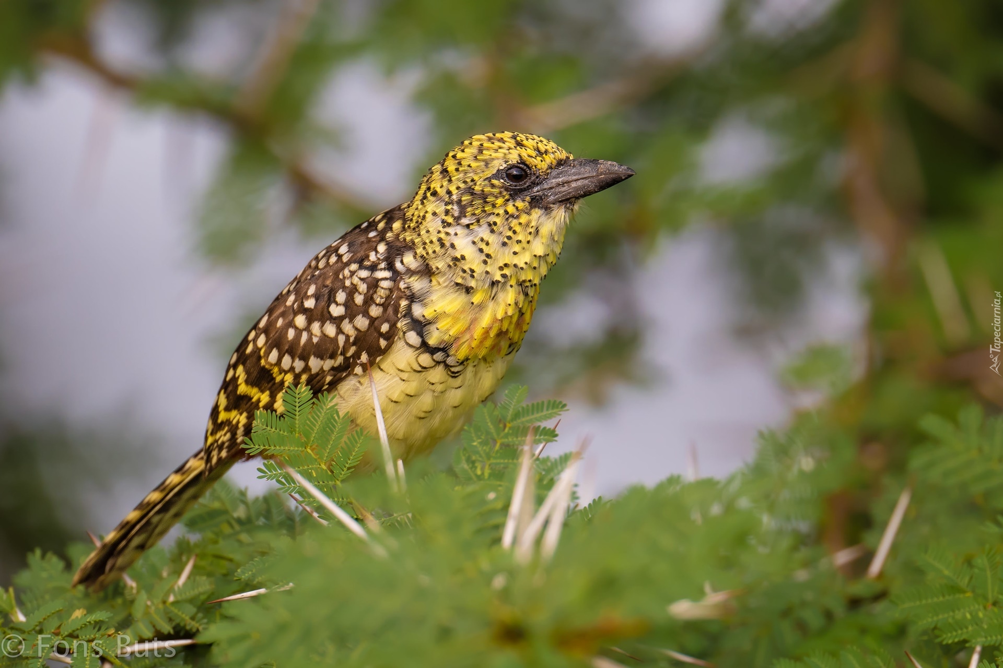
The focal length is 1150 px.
<question>Longest side of the bird @ x=394, y=317 — how long?
[1] 31.5 centimetres
[2] 16.0 centimetres
[3] 61.8 centimetres
[4] 121.6 centimetres</question>
<answer>2</answer>
<question>Tell me the distance from the viewpoint to the bird @ x=394, y=317.
[1] 77.6 centimetres
[2] 26.6 centimetres
[3] 45.4 centimetres
[4] 132.7 centimetres</question>
<answer>2</answer>
<question>Let's figure out how wide the bird @ x=394, y=317 is.
[1] 5.2 centimetres
[2] 2.4 centimetres
[3] 1.6 centimetres
[4] 3.5 centimetres</question>
<answer>1</answer>
